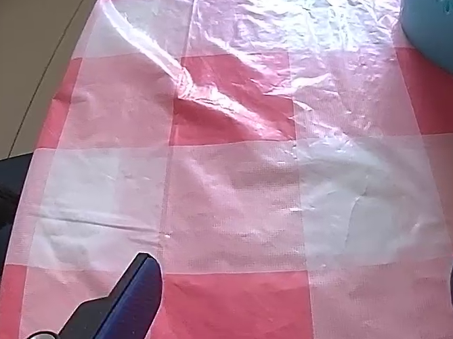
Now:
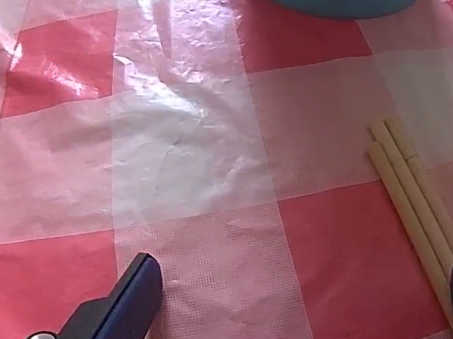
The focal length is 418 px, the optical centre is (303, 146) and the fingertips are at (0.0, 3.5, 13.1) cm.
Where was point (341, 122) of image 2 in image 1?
out of view
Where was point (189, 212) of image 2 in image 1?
[378, 260]
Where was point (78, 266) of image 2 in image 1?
[271, 304]
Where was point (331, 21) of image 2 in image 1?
out of view
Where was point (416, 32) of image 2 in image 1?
out of view
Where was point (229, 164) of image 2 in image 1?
[413, 219]
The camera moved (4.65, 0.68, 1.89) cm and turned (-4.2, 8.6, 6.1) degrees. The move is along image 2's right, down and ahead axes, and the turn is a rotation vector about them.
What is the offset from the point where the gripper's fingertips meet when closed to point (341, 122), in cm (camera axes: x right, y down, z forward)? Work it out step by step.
In image 1: out of view, so can't triangulate
Depth: about 15.7 cm
Right of the camera = (x - centre x) * depth / focal length = (341 - 303) * 15.7 / 418 = 1.4 cm
Down from the camera = (y - centre y) * depth / focal length = (122 - 146) * 15.7 / 418 = -0.9 cm
From the fingertips = (right, down, depth) - fingertips = (1.4, -0.9, 15.7) - (0.0, 3.5, 13.1) = (1.4, -4.4, 2.6) cm
Between the fingers? no
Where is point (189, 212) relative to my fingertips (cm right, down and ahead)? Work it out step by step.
In image 1: (378, 260)
Lens distortion: small
With the camera's turn undone = (378, 260) rotated by (4.2, -8.6, -6.1) degrees = (324, 221)
Shift in x = 324 - 189 = 135 px
Pixels from centre = 324 - 303 = 21 px
Depth = (focal length * move right - pixels from centre * move ahead) / shift = (418 * 4.65 - 21 * 1.89) / 135 = (1943.7 - 39.69) / 135 = 1904.01 / 135 = 14.1 cm
Right of the camera: about -4.0 cm
Down from the camera: about 2.3 cm
From the fingertips = (right, down, depth) - fingertips = (-4.0, 2.3, 14.1) - (0.0, 3.5, 13.1) = (-4.0, -1.2, 1.0) cm
Between the fingers? maybe
